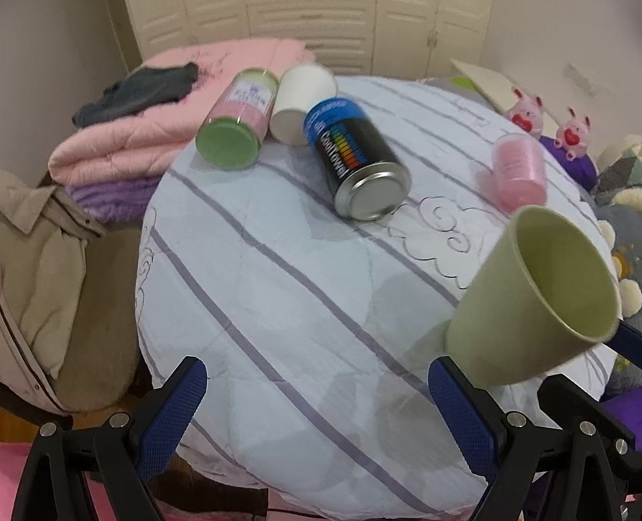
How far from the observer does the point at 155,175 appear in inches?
30.52

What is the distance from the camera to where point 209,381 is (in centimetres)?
16.4

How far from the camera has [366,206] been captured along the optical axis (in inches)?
8.63

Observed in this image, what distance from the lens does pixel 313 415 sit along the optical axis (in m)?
0.153

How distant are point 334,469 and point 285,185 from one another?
23.2 centimetres

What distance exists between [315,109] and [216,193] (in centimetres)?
12.3

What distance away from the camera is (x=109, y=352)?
0.439 metres

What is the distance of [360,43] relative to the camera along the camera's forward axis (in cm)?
148.2

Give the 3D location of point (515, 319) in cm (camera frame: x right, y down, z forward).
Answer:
(8.3, 2.3, 10.1)

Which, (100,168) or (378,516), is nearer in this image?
(378,516)

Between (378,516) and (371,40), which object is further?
(371,40)

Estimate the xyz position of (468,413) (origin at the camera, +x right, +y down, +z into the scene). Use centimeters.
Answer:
(4.7, 4.7, 7.2)

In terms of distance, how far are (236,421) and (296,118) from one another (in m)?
0.266

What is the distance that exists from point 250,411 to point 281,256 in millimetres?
114

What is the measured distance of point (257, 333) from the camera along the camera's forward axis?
0.182 m

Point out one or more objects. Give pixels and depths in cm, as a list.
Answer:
- green cup (532,299): 8.9 cm
- striped cloth (275,275): 20.6 cm

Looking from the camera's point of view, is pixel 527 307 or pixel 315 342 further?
pixel 315 342

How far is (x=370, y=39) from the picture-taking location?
1.458 metres
